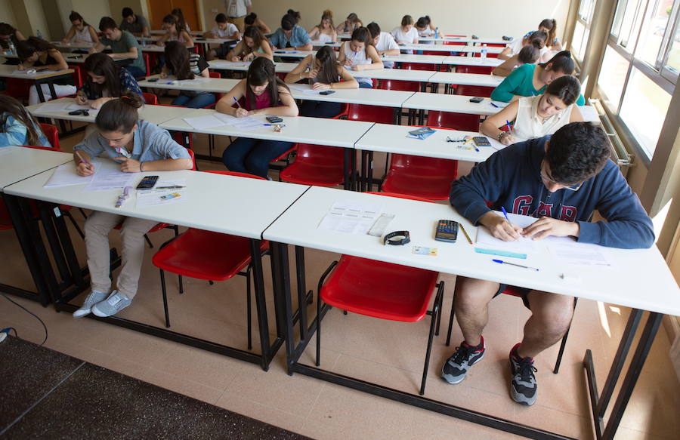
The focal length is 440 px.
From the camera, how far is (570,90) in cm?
233

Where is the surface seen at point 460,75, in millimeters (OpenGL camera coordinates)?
(1334, 1605, -4832)

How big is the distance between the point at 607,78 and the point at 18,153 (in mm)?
6167

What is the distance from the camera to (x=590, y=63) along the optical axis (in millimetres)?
5848

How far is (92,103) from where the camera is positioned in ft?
11.6

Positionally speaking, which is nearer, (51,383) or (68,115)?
(51,383)

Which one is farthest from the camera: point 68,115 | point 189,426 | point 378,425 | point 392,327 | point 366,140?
point 68,115

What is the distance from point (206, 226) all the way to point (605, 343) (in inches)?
79.7

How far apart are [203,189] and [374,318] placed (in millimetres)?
1112

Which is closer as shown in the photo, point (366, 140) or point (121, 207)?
point (121, 207)

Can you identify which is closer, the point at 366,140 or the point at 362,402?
the point at 362,402

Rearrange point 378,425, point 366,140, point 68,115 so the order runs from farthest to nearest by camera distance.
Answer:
point 68,115 > point 366,140 > point 378,425

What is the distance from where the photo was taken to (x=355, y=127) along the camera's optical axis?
303cm

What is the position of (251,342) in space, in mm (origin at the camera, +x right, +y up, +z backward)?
(-442, -610, -2176)

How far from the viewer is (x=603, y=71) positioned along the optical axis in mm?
5496

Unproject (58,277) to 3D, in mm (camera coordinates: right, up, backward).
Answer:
(-1740, -355, -2699)

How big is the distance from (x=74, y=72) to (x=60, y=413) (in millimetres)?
5422

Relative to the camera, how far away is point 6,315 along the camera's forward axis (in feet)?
7.91

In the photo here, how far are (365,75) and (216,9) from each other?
8248mm

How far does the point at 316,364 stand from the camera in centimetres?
207

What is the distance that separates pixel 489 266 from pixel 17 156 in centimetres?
262

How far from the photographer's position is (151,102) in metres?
3.89

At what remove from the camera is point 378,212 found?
1.83 m
